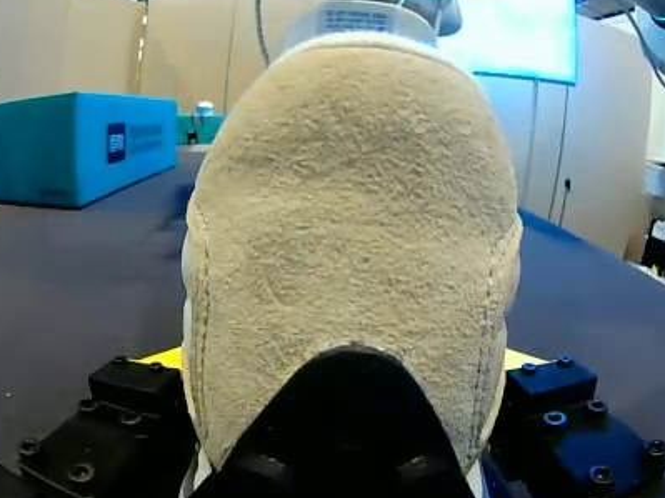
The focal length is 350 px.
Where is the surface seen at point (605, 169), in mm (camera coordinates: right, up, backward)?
(2028, 530, -1991)

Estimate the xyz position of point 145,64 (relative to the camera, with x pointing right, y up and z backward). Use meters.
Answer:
(-1.494, 1.400, -2.208)

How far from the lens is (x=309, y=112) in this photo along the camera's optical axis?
0.214 feet

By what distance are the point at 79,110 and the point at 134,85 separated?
8.604ft

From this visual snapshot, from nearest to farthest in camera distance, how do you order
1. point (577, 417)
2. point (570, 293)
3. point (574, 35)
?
point (577, 417) → point (570, 293) → point (574, 35)

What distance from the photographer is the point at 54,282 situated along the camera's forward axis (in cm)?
19.2

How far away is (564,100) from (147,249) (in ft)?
8.45

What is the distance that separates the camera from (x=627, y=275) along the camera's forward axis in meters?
0.27

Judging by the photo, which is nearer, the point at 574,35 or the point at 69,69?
the point at 574,35

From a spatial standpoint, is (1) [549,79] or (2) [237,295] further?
(1) [549,79]

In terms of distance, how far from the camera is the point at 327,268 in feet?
0.22

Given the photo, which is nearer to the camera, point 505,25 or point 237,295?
point 237,295

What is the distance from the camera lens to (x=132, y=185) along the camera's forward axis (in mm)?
486

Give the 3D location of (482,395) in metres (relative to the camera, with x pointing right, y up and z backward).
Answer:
(0.032, -0.033, -0.068)

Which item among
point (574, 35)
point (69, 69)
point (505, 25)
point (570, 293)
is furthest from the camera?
point (69, 69)

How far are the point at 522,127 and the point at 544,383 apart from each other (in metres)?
2.30

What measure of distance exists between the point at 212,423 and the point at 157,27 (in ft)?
9.80

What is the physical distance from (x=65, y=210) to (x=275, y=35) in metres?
2.15

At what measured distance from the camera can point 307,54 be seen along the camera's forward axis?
0.07 metres

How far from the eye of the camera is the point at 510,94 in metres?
1.85

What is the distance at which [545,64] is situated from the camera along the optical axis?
1204 mm

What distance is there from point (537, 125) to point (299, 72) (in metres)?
2.48

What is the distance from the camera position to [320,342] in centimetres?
6.7
